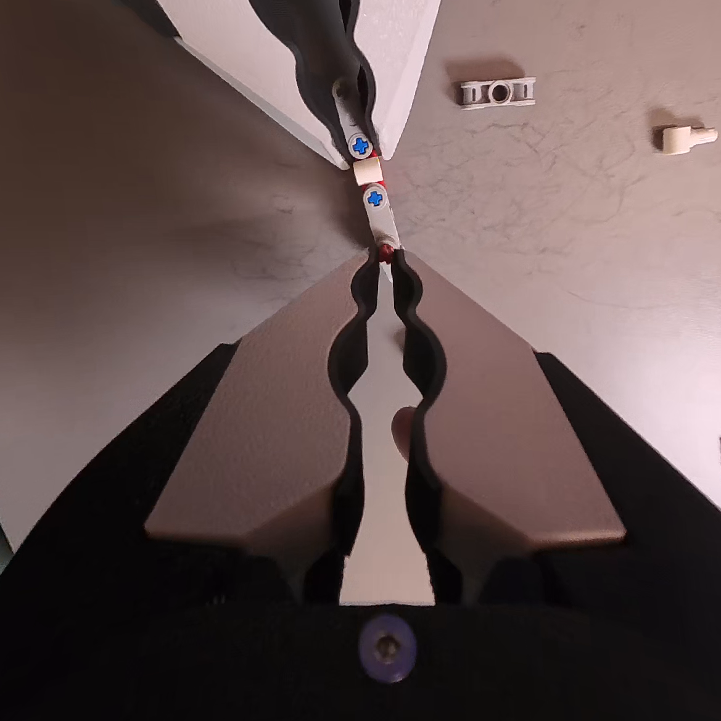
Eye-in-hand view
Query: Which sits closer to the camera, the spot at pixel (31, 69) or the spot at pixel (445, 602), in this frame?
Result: The spot at pixel (31, 69)
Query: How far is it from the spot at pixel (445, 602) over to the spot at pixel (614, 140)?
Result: 20.0 cm
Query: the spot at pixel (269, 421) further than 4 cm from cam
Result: Yes
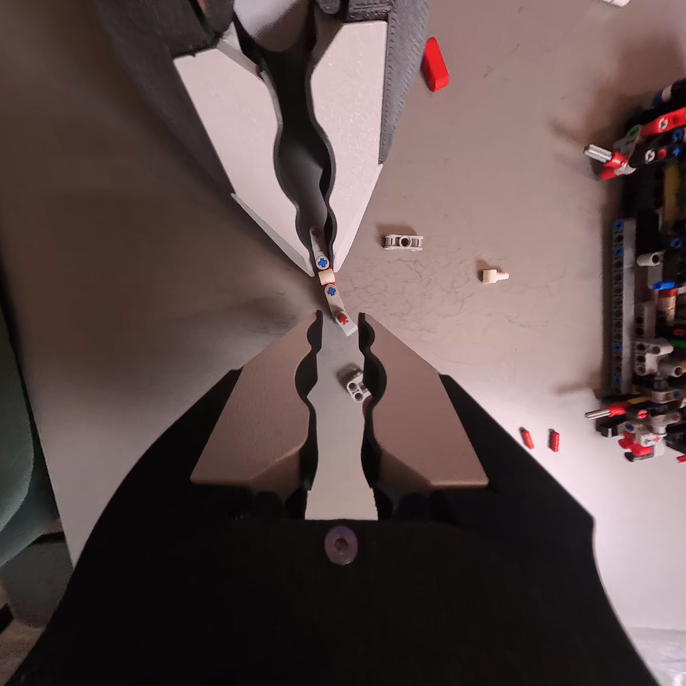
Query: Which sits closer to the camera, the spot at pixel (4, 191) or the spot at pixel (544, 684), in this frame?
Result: The spot at pixel (544, 684)
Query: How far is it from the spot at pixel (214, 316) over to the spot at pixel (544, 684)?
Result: 18.2 cm
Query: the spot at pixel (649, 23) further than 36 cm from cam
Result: No
